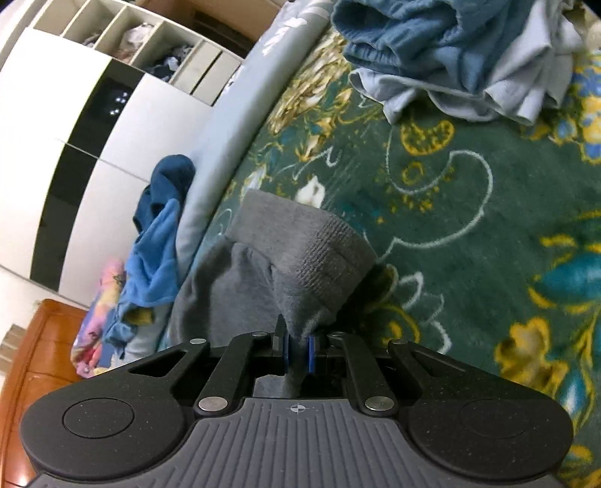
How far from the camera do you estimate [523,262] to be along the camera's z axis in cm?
9.7

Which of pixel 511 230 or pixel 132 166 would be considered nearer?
pixel 511 230

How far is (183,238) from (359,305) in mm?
441

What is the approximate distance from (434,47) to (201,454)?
0.196 meters

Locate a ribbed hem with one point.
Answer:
[300, 247]

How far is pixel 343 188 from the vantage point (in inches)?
8.73

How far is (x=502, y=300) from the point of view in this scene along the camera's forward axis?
0.101 metres

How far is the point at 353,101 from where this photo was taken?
10.09 inches

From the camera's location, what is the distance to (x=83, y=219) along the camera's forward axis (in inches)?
58.85

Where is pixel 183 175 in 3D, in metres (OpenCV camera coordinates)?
(-0.276, -0.198, 0.628)

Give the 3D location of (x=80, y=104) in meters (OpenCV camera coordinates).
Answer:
(-1.403, -0.988, 1.203)

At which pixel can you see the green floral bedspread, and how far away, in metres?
[469,232], 0.124 metres

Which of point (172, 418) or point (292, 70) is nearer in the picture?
point (172, 418)

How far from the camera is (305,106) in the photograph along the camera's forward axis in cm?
35.8

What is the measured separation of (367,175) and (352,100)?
4.63 inches

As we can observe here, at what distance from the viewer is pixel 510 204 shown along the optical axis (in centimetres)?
10.9

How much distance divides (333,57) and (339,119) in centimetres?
19.2

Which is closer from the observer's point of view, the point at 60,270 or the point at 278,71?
the point at 278,71

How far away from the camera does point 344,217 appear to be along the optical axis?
0.209 meters
